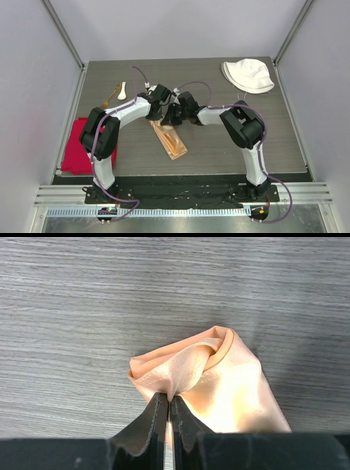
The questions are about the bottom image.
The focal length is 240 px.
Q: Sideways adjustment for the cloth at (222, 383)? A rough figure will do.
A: 33 mm to the right
